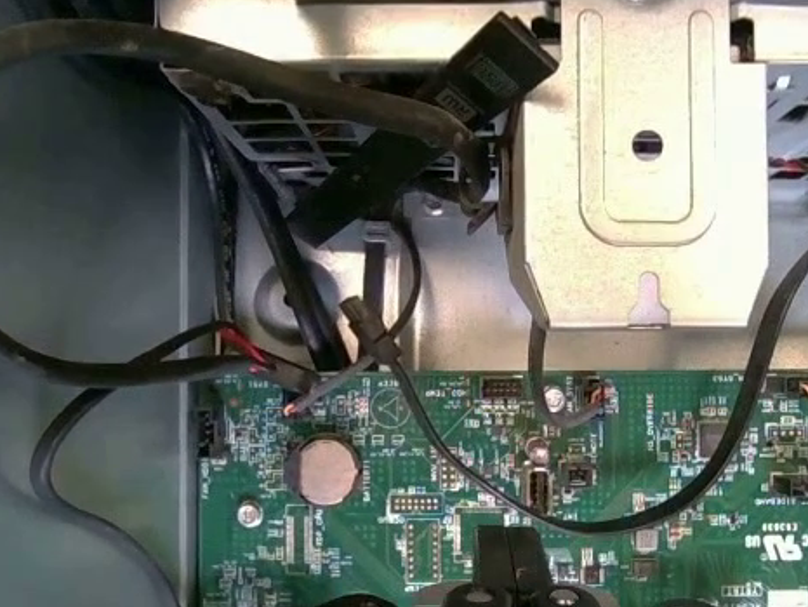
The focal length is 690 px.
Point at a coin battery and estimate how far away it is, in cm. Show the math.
Location: (324, 466)
Edge pixels: (285, 471), (360, 471)
Size in the image = 360 − 285 = 75 px
Physical size ≈ 2.3 cm
Distance = focal length × physical size ÷ size in the image = 690 × 2.3 ÷ 75 = 21.2 cm
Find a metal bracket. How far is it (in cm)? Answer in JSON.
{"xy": [647, 166], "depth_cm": 13.2}
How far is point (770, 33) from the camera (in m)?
0.14
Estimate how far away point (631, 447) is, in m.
0.21
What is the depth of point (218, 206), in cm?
22.3
